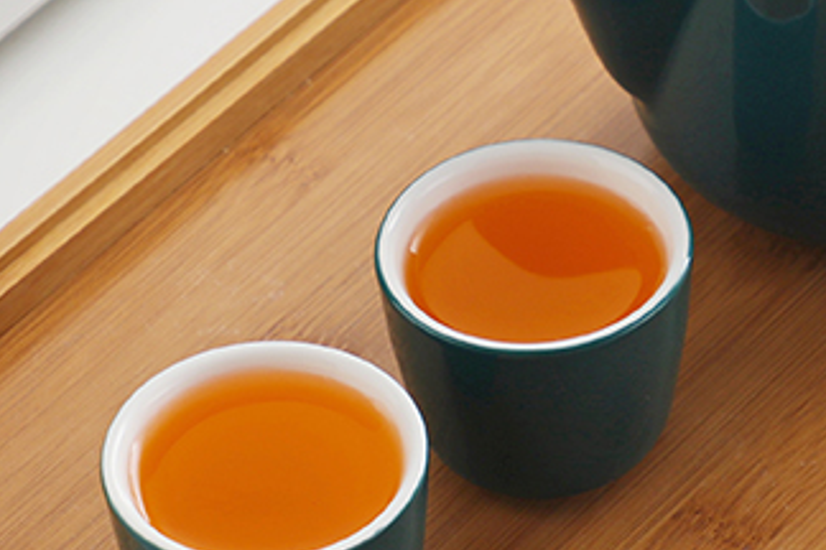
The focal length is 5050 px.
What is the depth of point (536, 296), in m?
1.112
